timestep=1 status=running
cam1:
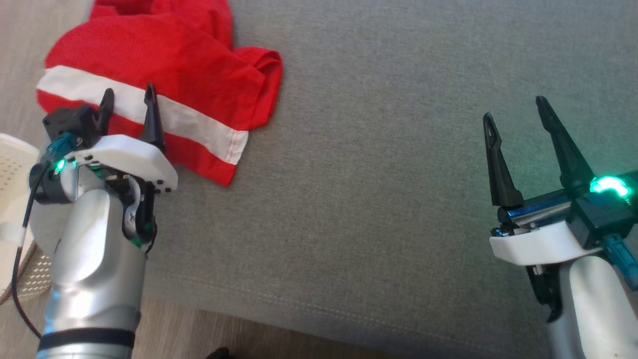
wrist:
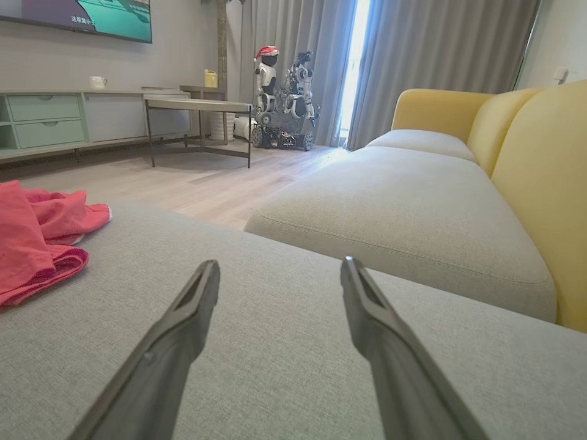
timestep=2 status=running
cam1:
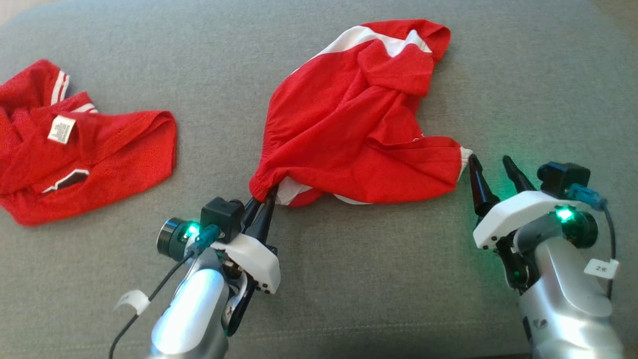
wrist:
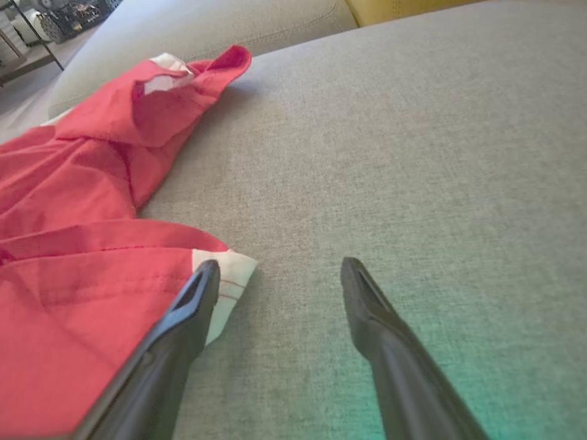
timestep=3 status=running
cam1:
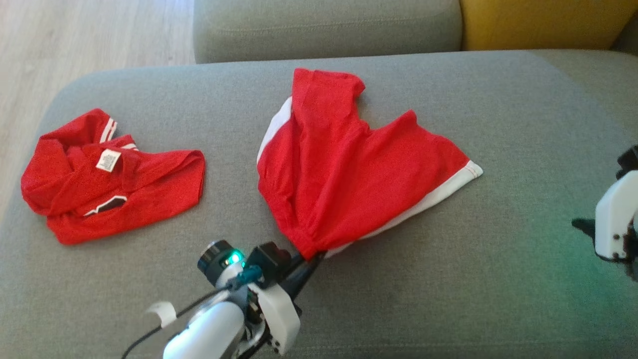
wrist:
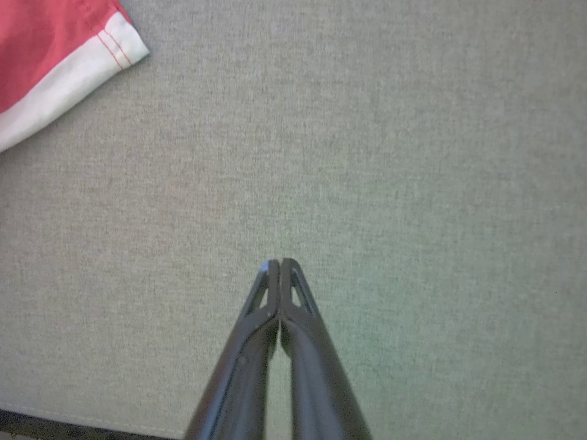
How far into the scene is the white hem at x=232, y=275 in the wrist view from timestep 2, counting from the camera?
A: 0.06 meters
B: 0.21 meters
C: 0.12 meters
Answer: C
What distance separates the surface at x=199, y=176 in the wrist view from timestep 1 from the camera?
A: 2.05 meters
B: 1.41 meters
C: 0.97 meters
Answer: A
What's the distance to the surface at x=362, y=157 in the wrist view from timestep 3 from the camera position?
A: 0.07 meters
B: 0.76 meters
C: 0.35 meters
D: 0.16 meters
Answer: D
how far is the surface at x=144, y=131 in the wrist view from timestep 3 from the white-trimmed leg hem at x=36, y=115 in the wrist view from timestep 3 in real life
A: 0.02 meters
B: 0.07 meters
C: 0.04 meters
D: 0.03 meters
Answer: B
